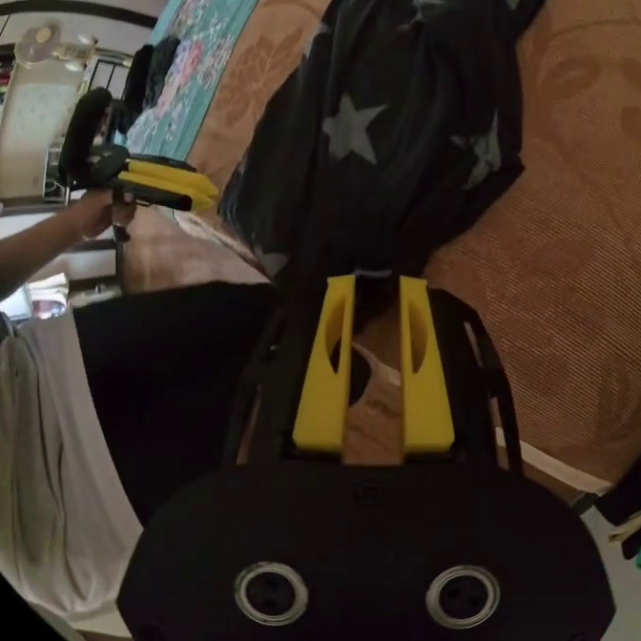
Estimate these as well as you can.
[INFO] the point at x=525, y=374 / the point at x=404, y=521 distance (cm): 15.8
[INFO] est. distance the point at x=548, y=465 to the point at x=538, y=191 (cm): 19.9
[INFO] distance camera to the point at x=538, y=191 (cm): 11.8
